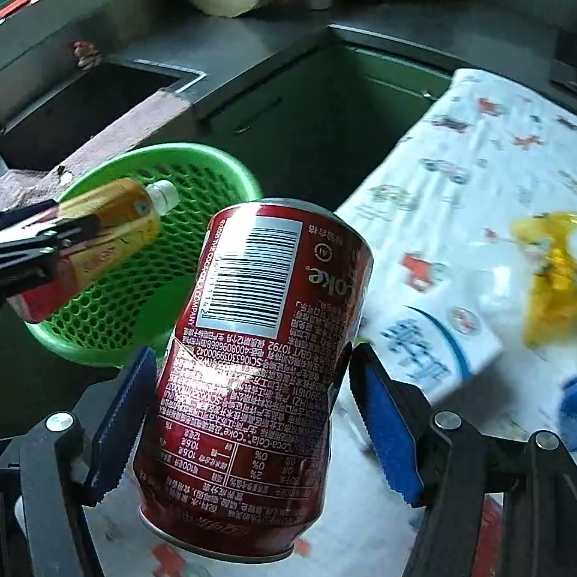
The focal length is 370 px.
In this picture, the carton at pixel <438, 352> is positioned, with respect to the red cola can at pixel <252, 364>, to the right.
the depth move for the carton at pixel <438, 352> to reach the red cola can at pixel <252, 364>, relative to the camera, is closer
